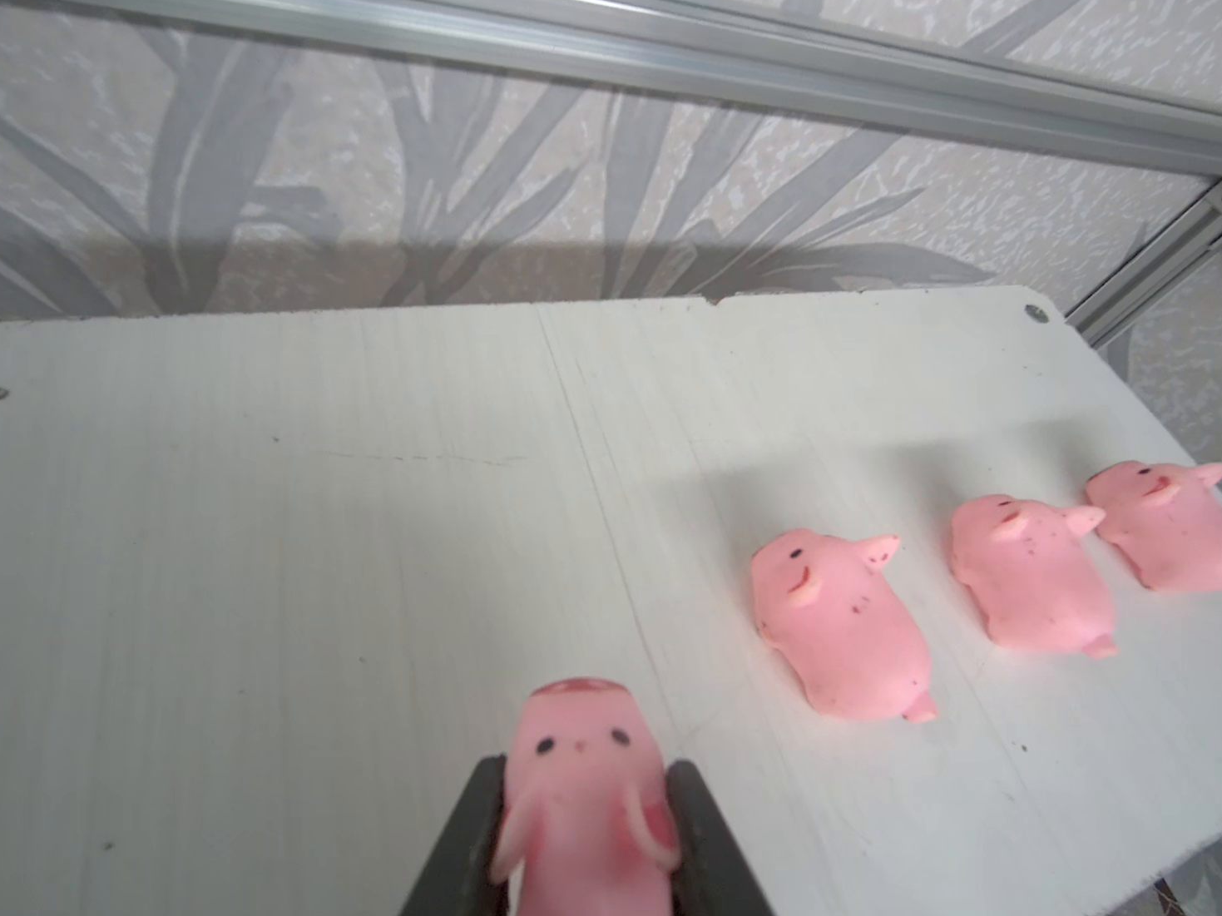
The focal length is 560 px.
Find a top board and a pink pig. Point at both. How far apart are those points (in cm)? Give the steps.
Top board: at (195, 593), depth ≈ 12.2 cm
Pink pig: at (588, 825), depth ≈ 7.5 cm
Gap across the image ≈ 8.9 cm
Depth gap = 12.2 − 7.5 = 4.7 cm
Distance = √(gap across the image² + depth gap²) = √(8.9² + 4.7²) = 10.1 cm
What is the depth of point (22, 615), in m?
0.113
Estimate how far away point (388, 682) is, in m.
0.123
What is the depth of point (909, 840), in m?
0.131
